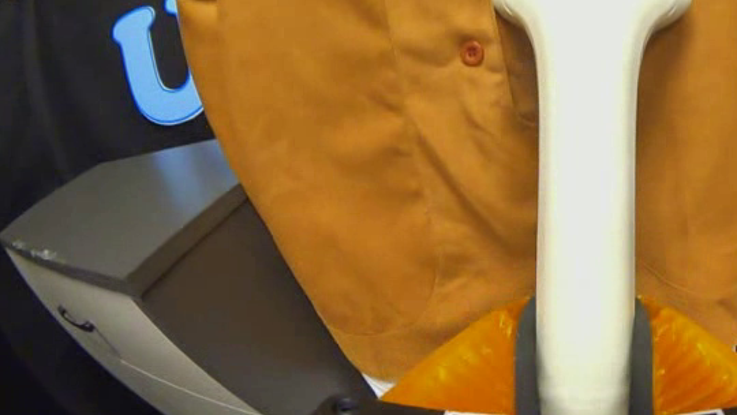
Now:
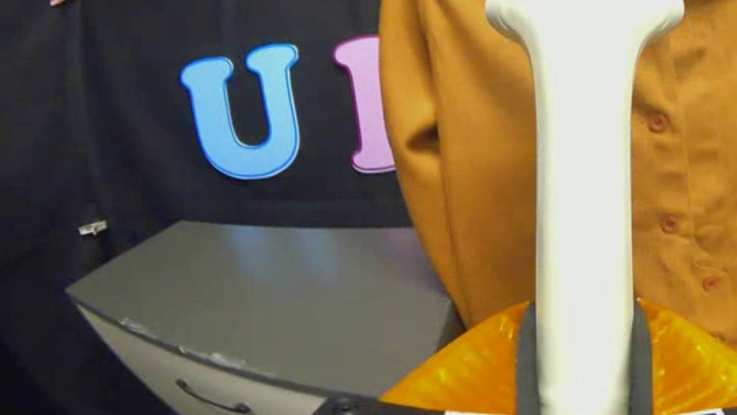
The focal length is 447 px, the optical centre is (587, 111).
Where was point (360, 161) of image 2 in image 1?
hidden
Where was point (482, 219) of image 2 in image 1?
[251, 73]
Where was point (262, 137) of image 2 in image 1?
[183, 77]
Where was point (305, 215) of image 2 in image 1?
hidden
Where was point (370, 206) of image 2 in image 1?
hidden
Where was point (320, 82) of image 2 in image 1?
hidden
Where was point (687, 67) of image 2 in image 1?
out of view
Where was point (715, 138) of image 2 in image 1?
out of view
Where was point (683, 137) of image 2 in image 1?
out of view
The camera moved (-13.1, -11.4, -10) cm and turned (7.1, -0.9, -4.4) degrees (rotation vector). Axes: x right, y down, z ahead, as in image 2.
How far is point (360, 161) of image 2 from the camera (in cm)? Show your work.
Same point in image 1: hidden, so can't triangulate
Depth ~ 82.0 cm
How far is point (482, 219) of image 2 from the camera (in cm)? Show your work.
Same point in image 1: (251, 73)
Lens distortion: too large to triangulate
Depth ~ 33.8 cm
